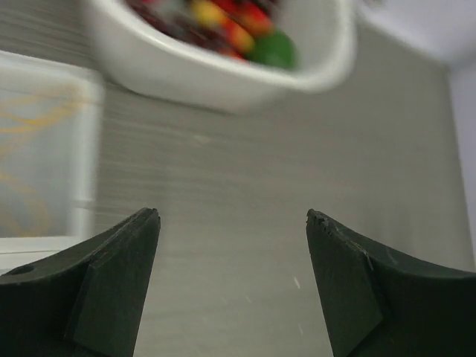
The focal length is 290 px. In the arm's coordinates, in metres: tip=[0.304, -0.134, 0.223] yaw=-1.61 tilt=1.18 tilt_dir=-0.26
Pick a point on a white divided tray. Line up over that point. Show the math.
White divided tray: pixel (50, 100)
Spot straight below the gripper: (145, 236)
Gap right in the picture ≈ -0.107 m
Gap up in the picture ≈ 0.127 m
Picture right, in the arm's axes = (cos(yaw), sin(yaw)) = (cos(-1.61), sin(-1.61)) = (-0.039, -0.999)
Picture up, in the arm's axes = (-sin(yaw), cos(yaw)) = (0.999, -0.039)
Move = gap right * picture right + gap up * picture up = -0.107 * (-0.039, -0.999) + 0.127 * (0.999, -0.039) = (0.131, 0.102) m
Goal = tip + move = (0.304, -0.134) + (0.131, 0.102) = (0.435, -0.032) m
Length of the move = sqrt(0.131^2 + 0.102^2) = 0.166 m
Lined up before the move (within 0.02 m)? 0.166 >= 0.02, so no
